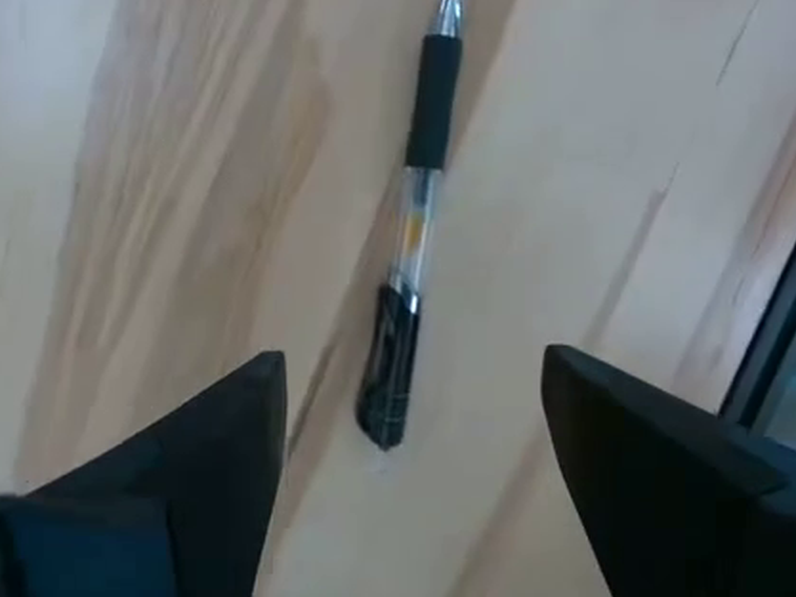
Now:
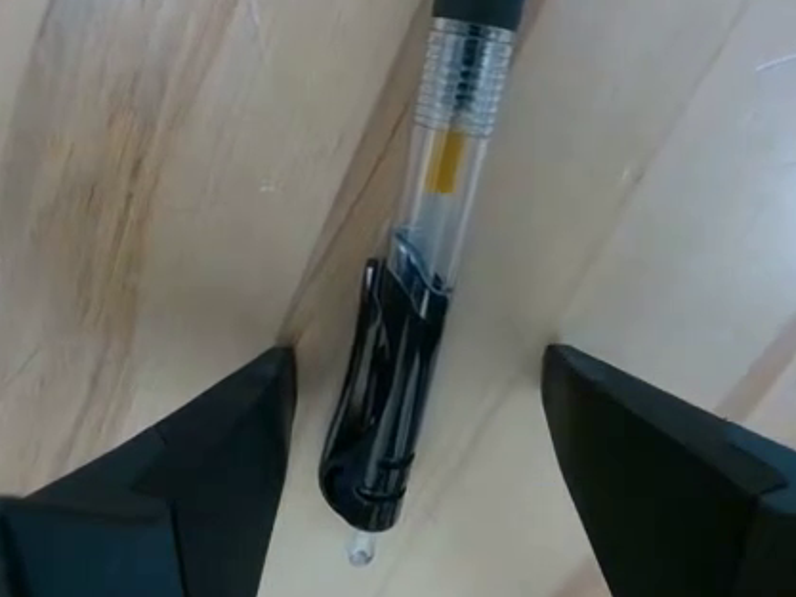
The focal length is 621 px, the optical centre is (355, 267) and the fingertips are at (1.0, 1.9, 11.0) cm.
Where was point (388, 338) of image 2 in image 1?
[393, 327]
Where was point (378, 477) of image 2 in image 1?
[393, 408]
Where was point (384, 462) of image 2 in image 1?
[395, 398]
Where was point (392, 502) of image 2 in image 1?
[397, 421]
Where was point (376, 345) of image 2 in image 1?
[386, 333]
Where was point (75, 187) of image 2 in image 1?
[224, 254]
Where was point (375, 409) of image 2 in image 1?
[385, 369]
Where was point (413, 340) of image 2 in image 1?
[406, 326]
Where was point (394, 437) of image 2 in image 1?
[399, 382]
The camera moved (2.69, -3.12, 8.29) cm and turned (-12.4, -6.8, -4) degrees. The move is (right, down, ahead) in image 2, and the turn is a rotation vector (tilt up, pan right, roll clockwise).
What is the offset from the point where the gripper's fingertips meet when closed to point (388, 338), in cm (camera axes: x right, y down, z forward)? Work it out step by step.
In image 1: (393, 327)
Lens distortion: small
Without the rotation = (393, 327) rotated by (12.4, 6.8, 4) degrees = (469, 197)
Disparity in y = 197 - 338 = -141 px
Pixels from centre = 197 - 267 = -70 px
Depth = (focal length × move down - pixels from centre × move ahead) / disparity = (621 × (-3.12) - (-70) × 8.29) / (-141) = (-1937.52 - (-580.3)) / (-141) = -1357.22 / (-141) = 9.6 cm
Right of the camera = (x - centre x) × depth / focal length = (388 - 355) × 9.6 / 621 = 0.5 cm
Down from the camera = (y - centre y) × depth / focal length = (338 - 267) × 9.6 / 621 = 1.1 cm
Offset = (right, down, depth) - fingertips = (0.5, 1.1, 9.6) - (1.0, 1.9, 11.0) = (-0.5, -0.8, -1.4) cm
Would the fingertips close on that exact spot? maybe
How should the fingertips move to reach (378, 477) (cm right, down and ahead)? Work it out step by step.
In image 1: (393, 408)
Lens distortion: small
Without the rotation = (393, 408) rotated by (12.4, 6.8, 4) degrees = (461, 277)
Disparity in y = 277 - 477 = -200 px
Pixels from centre = 277 - 267 = 10 px
Depth = (focal length × move down - pixels from centre × move ahead) / disparity = (621 × (-3.12) - 10 × 8.29) / (-200) = (-1937.52 - 82.9) / (-200) = -2020.42 / (-200) = 10.1 cm
Right of the camera = (x - centre x) × depth / focal length = (378 - 355) × 10.1 / 621 = 0.4 cm
Down from the camera = (y - centre y) × depth / focal length = (477 - 267) × 10.1 / 621 = 3.4 cm
Offset = (right, down, depth) - fingertips = (0.4, 3.4, 10.1) - (1.0, 1.9, 11.0) = (-0.6, 1.5, -0.9) cm
Would the fingertips close on that exact spot? maybe
